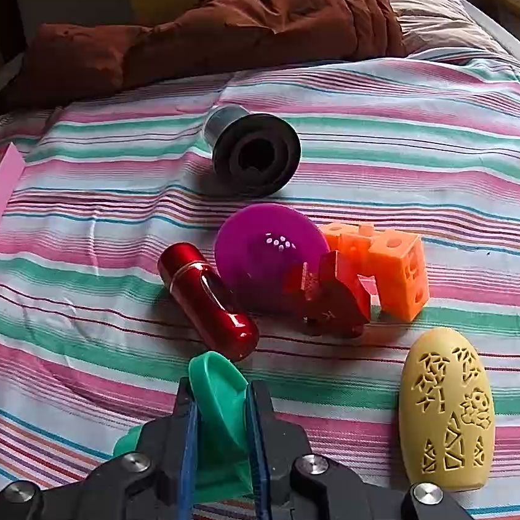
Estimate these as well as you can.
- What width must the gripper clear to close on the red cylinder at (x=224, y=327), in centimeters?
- about 2.3 centimeters
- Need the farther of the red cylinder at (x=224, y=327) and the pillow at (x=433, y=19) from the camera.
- the pillow
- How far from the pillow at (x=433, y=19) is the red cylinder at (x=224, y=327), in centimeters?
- about 52.3 centimeters
